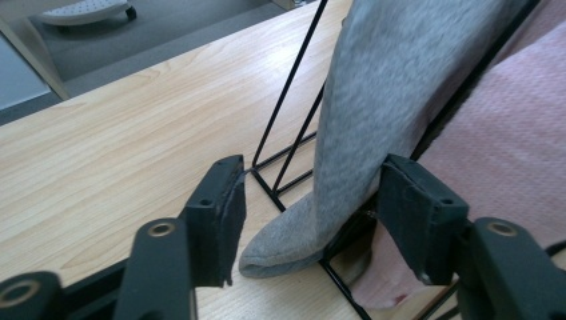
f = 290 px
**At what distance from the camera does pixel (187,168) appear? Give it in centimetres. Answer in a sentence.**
Pixel (187,168) sits about 25 centimeters away.

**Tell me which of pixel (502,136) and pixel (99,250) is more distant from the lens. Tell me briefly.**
Probably pixel (99,250).

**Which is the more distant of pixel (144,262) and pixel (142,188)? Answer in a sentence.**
I'd go with pixel (142,188).

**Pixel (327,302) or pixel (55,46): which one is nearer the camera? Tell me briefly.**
Pixel (327,302).

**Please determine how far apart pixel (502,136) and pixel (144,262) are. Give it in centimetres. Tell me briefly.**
About 10 centimeters.

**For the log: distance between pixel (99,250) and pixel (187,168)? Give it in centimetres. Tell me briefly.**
~9 centimeters

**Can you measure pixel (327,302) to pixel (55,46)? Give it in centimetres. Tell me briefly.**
About 176 centimeters, straight-line.

